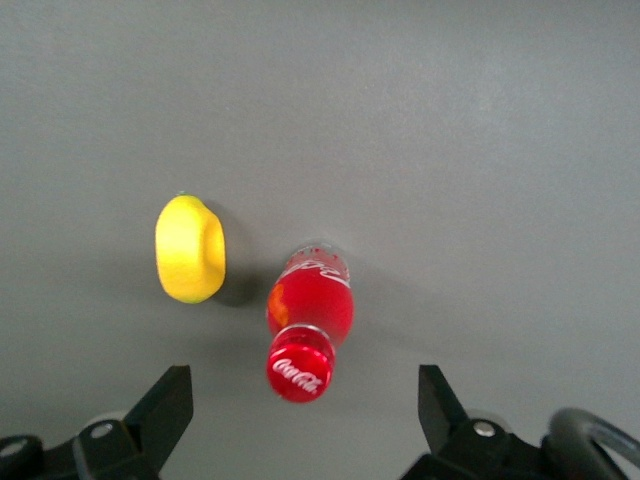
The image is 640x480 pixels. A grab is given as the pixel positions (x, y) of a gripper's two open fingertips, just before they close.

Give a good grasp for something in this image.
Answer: [[251, 333], [358, 345]]

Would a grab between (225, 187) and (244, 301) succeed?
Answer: No

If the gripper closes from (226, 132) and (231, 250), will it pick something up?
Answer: No

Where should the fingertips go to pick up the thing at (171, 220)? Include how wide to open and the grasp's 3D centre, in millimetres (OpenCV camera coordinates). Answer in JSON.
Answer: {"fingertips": [[151, 272], [236, 226]], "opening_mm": 77, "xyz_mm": [-101, 7, 298]}

